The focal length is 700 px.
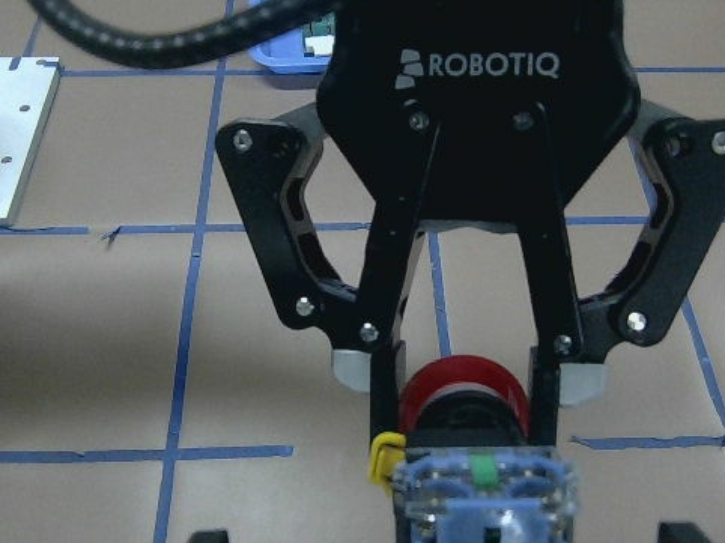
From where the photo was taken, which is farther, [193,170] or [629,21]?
[629,21]

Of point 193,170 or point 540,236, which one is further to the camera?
point 193,170

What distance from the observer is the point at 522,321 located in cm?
65.4

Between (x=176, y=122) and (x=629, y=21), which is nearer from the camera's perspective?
(x=176, y=122)

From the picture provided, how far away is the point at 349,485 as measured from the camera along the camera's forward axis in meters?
0.57

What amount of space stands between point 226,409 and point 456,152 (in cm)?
47.4

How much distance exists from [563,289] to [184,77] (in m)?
0.76

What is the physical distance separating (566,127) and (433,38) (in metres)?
0.04

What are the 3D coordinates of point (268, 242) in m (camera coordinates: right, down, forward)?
(-0.026, -0.008, 0.197)

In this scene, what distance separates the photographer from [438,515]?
15.1cm

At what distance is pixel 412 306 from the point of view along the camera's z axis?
66.4 centimetres

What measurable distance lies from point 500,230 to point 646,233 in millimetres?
41

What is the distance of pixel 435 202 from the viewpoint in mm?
186

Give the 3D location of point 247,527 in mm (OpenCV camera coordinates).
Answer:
(-90, 201, 549)

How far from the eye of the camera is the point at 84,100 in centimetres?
83.2

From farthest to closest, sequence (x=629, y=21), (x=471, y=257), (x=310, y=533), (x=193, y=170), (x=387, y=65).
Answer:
(x=629, y=21), (x=193, y=170), (x=471, y=257), (x=310, y=533), (x=387, y=65)

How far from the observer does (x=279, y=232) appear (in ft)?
0.64

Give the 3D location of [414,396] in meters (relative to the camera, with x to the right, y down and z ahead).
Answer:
(0.015, 0.037, 0.206)

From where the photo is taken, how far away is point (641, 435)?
1.928 feet

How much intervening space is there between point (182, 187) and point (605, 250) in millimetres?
444

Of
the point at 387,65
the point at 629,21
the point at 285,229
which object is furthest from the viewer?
the point at 629,21

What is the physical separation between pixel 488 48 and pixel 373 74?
0.094 ft

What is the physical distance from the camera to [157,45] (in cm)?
14.9
